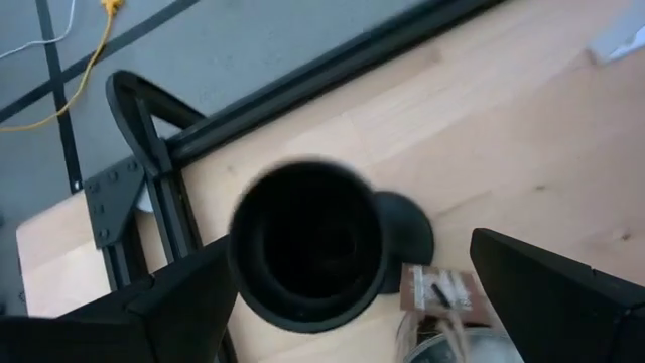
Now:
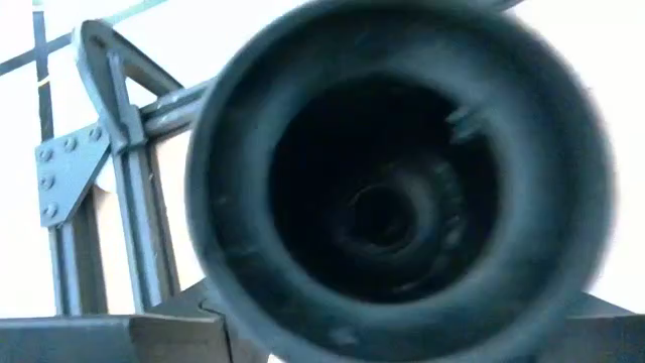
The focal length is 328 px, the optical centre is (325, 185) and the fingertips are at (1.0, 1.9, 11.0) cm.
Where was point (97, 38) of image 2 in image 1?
[125, 86]
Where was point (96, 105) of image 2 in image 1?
[130, 143]
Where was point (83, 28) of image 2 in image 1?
[114, 79]
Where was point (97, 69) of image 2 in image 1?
[128, 113]
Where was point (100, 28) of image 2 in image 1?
[128, 77]
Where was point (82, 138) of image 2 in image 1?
[121, 171]
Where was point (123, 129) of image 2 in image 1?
[155, 161]
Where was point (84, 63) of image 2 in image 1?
[118, 110]
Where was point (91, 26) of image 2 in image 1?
[121, 76]
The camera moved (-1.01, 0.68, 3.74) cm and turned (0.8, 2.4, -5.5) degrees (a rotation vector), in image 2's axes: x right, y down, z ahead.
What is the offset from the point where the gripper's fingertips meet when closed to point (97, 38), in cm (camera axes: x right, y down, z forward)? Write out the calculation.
In image 1: (125, 86)
Lens distortion: small
Corrected for the turn = (125, 86) rotated by (-0.8, -2.4, 5.5) degrees = (117, 69)
Shift in y = 69 - 38 = 31 px
Pixels from centre = 69 - 185 = -116 px
Depth = (focal length * move down - pixels from centre * move ahead) / shift = (328 * 0.68 - (-116) * 3.74) / 31 = (223.04 - (-433.84)) / 31 = 656.88 / 31 = 21.2 cm
Right of the camera ~ -15.0 cm
Down from the camera ~ -9.6 cm
Offset = (right, down, depth) - fingertips = (-15.0, -9.6, 21.2) - (1.0, 1.9, 11.0) = (-16.0, -11.5, 10.2) cm
Between the fingers? no
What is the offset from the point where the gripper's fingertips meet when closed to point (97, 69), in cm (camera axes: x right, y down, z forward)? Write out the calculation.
In image 1: (128, 113)
Lens distortion: small
Corrected for the turn = (128, 113) rotated by (-0.8, -2.4, 5.5) degrees = (117, 96)
Shift in y = 96 - 69 = 27 px
Pixels from centre = 96 - 185 = -89 px
Depth = (focal length * move down - pixels from centre * move ahead) / shift = (328 * 0.68 - (-89) * 3.74) / 27 = (223.04 - (-332.86)) / 27 = 555.9 / 27 = 20.6 cm
Right of the camera ~ -14.5 cm
Down from the camera ~ -7.4 cm
Offset = (right, down, depth) - fingertips = (-14.5, -7.4, 20.6) - (1.0, 1.9, 11.0) = (-15.5, -9.3, 9.6) cm
Between the fingers? no
